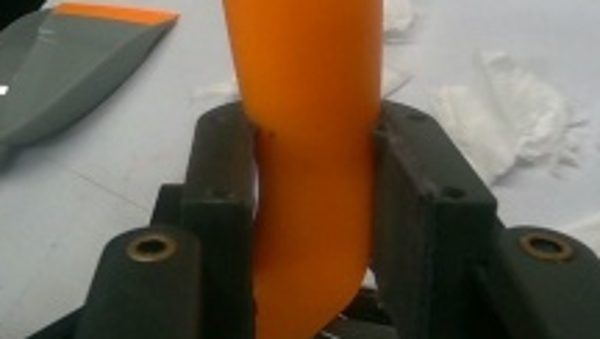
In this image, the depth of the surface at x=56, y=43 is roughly 47.8 cm.
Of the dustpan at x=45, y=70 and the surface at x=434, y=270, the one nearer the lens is the surface at x=434, y=270.
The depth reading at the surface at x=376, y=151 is 9.8 cm.
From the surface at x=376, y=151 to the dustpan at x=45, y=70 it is 43.3 cm.
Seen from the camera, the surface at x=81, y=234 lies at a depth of 33.4 cm.
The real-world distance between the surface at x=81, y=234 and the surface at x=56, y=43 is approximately 21.6 cm.
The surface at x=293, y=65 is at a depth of 8.8 cm.
